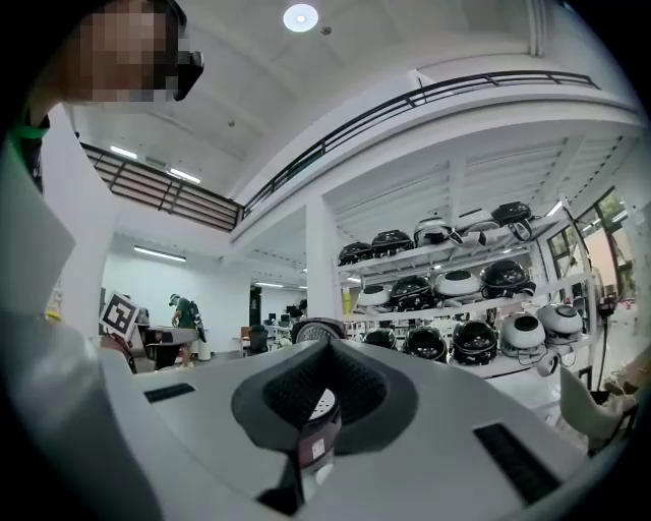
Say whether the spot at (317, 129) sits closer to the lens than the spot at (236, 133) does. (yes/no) yes
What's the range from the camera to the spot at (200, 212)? 2.66 m, roughly.
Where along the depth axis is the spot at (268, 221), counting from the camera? The spot at (268, 221) sits about 2.16 m away.
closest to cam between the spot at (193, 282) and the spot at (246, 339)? The spot at (193, 282) is closer to the camera.
